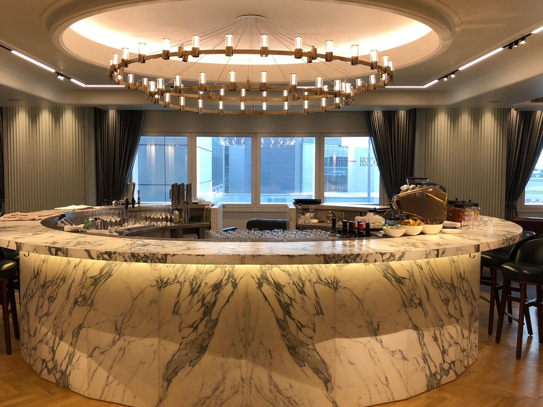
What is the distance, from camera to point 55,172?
9.19 meters

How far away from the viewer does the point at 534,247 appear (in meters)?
5.17

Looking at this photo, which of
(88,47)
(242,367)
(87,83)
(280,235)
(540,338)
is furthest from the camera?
(87,83)

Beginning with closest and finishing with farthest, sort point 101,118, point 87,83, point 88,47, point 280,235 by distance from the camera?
point 280,235
point 88,47
point 87,83
point 101,118

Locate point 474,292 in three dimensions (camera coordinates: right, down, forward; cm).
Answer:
(183, 81, 445)

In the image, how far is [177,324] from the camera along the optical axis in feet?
11.2

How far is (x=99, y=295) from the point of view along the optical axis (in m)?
3.57

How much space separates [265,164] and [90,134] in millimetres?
3663

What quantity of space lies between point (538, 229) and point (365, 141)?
374 cm

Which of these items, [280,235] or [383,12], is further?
[383,12]

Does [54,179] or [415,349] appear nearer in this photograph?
[415,349]

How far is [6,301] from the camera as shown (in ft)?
14.8

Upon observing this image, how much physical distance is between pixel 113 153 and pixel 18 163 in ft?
5.84

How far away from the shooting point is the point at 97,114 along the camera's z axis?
9.81 meters

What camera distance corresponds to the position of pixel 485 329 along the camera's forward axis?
557 centimetres

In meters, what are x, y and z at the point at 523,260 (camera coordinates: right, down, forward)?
(2.65, 0.61, 5.22)

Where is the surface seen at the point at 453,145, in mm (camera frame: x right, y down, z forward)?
(3483, -1114, 9421)

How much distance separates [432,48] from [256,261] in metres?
4.27

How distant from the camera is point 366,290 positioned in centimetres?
354

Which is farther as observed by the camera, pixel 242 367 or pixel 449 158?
pixel 449 158

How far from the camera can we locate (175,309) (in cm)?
341

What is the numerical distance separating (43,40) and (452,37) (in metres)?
4.60

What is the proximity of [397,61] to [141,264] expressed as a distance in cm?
474
